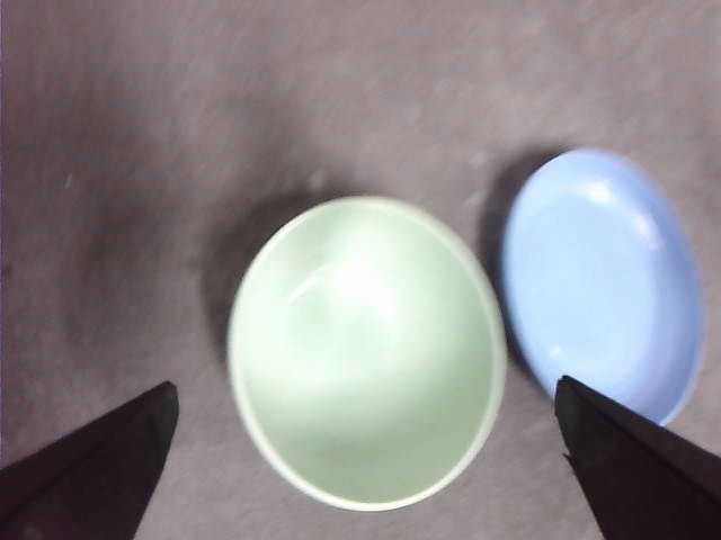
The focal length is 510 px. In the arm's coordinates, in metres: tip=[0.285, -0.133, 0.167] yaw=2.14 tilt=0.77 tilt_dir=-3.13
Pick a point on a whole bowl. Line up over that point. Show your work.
Whole bowl: at (366, 352)
Where the gripper would land: (234, 406)
Error right in the image ≈ 0.069 m
Error up in the image ≈ 0.030 m
Image right, in the arm's axes = (cos(yaw), sin(yaw)) = (cos(2.14), sin(2.14)) = (-0.539, 0.842)
Image up, in the arm's axes = (-sin(yaw), cos(yaw)) = (-0.842, -0.539)
Move = error right * image right + error up * image up = 0.069 * (-0.539, 0.842) + 0.030 * (-0.842, -0.539) = (-0.062, 0.042) m
Target = tip + move = (0.285, -0.133) + (-0.062, 0.042) = (0.223, -0.091) m
Length of the move = sqrt((-0.062)^2 + 0.042^2) = 0.075 m
Lined up already (within 0.02 m)? 0.075 >= 0.02, so no
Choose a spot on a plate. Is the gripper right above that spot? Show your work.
Plate: at (605, 285)
Where the gripper would land: (234, 406)
Error right in the image ≈ 0.269 m
Error up in the image ≈ 0.090 m
Image right, in the arm's axes = (cos(yaw), sin(yaw)) = (cos(2.14), sin(2.14)) = (-0.539, 0.842)
Image up, in the arm's axes = (-sin(yaw), cos(yaw)) = (-0.842, -0.539)
Move = error right * image right + error up * image up = 0.269 * (-0.539, 0.842) + 0.090 * (-0.842, -0.539) = (-0.221, 0.178) m
Target = tip + move = (0.285, -0.133) + (-0.221, 0.178) = (0.064, 0.045) m
Length of the move = sqrt((-0.221)^2 + 0.178^2) = 0.284 m
Lined up (within 0.02 m)? 0.284 >= 0.02, so no
